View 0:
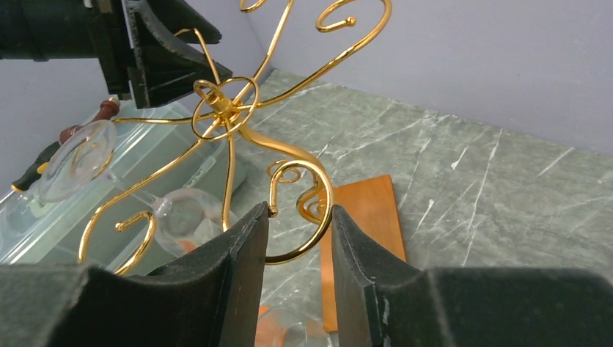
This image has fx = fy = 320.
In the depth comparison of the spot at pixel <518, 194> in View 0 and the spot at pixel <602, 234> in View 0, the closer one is the spot at pixel <602, 234> in View 0.
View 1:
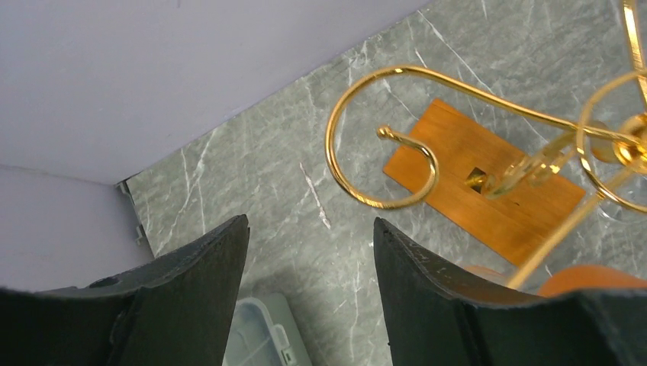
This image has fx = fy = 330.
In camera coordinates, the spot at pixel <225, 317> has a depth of 11.8 cm.
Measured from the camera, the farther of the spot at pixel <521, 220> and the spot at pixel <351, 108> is the spot at pixel <351, 108>.
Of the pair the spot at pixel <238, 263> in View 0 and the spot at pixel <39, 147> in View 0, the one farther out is the spot at pixel <39, 147> in View 0.
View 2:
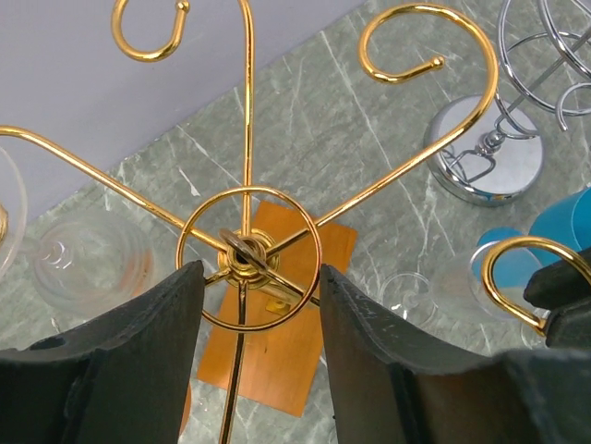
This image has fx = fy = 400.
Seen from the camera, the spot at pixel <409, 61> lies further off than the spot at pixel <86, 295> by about 10.6 cm.
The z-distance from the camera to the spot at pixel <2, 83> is 32.1 cm.
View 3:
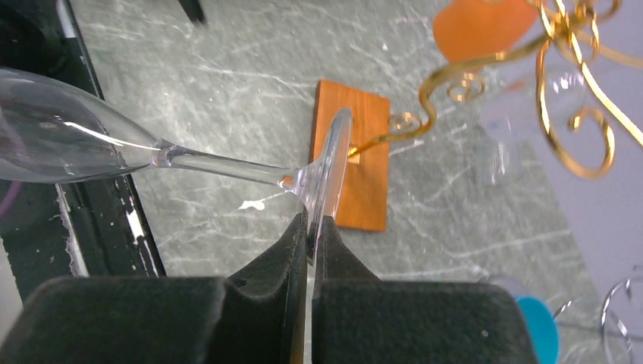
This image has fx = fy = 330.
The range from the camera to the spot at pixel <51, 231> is 33.8 cm.
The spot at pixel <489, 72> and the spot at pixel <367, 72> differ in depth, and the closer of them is the spot at pixel <367, 72>.
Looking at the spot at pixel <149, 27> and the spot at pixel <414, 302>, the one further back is the spot at pixel <149, 27>.
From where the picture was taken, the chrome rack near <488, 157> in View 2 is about 50.2 cm away.
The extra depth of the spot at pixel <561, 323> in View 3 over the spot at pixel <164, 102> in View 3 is 18.7 cm.
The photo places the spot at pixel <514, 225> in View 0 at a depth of 40.9 cm.
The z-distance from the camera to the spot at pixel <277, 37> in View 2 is 51.7 cm.
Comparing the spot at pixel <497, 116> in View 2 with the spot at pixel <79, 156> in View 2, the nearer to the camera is the spot at pixel <79, 156> in View 2.
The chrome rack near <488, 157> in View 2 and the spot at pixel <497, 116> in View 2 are 6.0 cm apart.
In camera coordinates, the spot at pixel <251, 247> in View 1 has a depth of 49.1 cm.
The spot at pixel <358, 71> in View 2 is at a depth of 54.8 cm.
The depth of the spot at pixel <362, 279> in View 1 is 45.4 cm.
